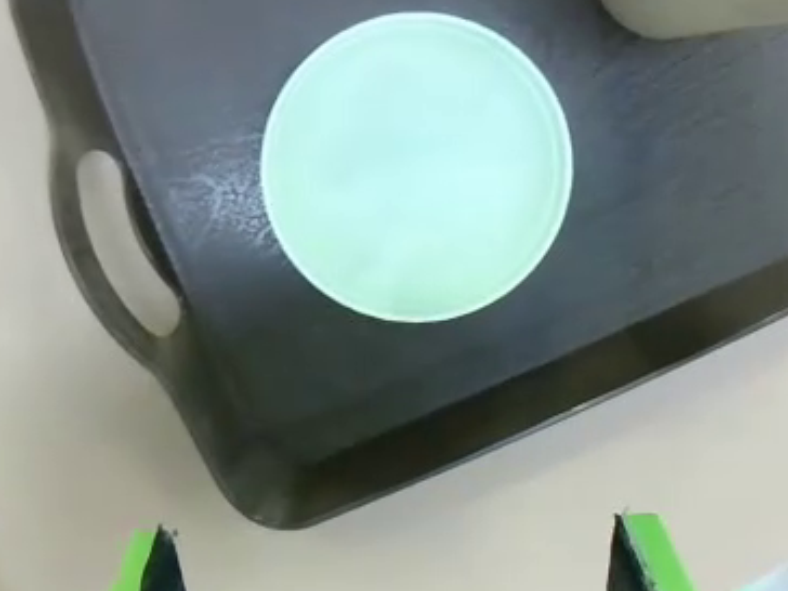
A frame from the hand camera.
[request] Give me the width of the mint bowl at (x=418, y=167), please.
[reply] 11.4 cm
